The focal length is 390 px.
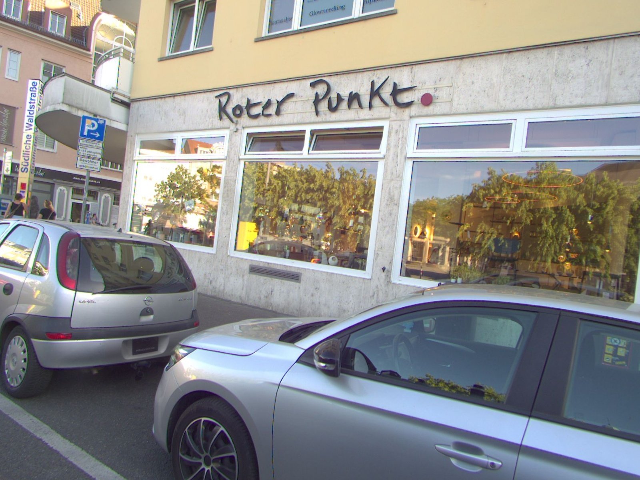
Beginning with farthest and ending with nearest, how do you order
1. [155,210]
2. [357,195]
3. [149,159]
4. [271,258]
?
[357,195]
[155,210]
[149,159]
[271,258]

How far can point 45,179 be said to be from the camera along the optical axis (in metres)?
23.7

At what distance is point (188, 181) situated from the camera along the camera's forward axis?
1164cm

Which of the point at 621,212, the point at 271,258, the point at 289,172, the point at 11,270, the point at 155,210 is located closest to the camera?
the point at 11,270

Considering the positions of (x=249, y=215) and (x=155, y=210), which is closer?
(x=249, y=215)

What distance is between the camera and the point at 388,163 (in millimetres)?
6568

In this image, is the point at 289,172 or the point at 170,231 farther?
the point at 289,172

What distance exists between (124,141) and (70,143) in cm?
315

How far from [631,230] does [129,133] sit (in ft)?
36.7

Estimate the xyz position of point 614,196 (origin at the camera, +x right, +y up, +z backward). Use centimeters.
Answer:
(730, 104, -978)

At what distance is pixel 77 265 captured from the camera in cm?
341

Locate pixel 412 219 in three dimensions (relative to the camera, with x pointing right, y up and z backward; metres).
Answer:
(1.51, 0.32, -6.47)

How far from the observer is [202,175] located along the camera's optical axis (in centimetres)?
1533

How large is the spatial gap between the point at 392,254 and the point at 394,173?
49.9 inches

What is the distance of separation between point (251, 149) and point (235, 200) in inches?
43.8

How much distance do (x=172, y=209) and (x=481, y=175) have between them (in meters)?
7.73

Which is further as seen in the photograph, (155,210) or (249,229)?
(155,210)

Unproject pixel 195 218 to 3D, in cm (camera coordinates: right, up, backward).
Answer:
(-285, 48, -909)

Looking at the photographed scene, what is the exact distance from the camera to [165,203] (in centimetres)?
1109

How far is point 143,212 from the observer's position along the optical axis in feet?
34.2

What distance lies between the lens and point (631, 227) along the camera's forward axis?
6991mm

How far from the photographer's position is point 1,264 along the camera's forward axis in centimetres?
375

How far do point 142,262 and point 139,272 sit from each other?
8.1 inches
